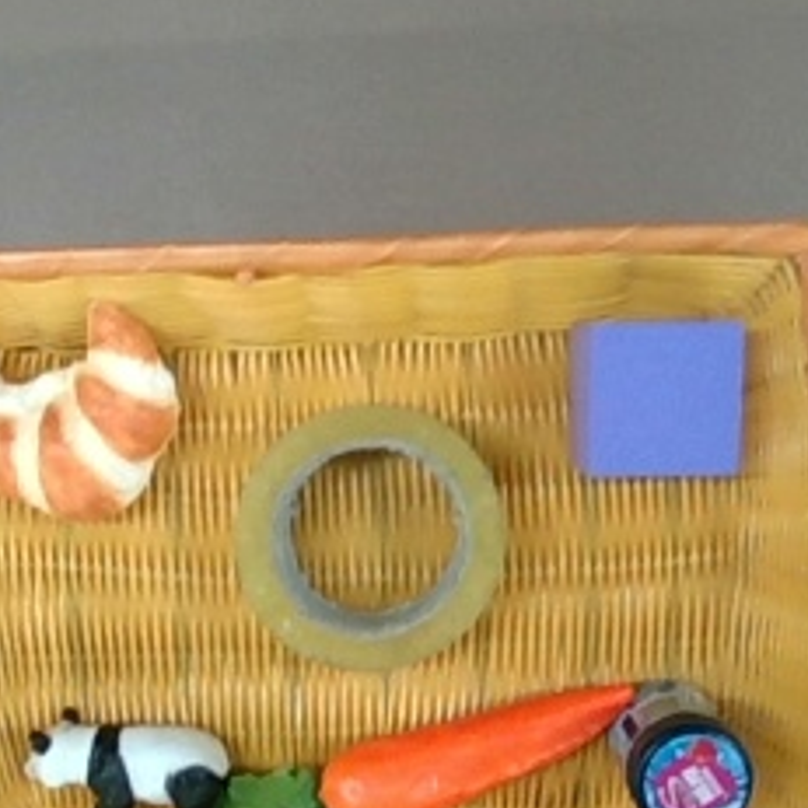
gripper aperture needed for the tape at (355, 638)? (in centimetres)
11.1 centimetres
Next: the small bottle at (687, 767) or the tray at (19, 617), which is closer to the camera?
the small bottle
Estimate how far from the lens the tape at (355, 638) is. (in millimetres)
567 millimetres
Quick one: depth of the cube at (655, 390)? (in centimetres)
53.4 centimetres
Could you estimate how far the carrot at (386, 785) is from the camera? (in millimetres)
588 millimetres
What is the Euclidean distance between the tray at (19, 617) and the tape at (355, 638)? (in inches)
6.3 inches
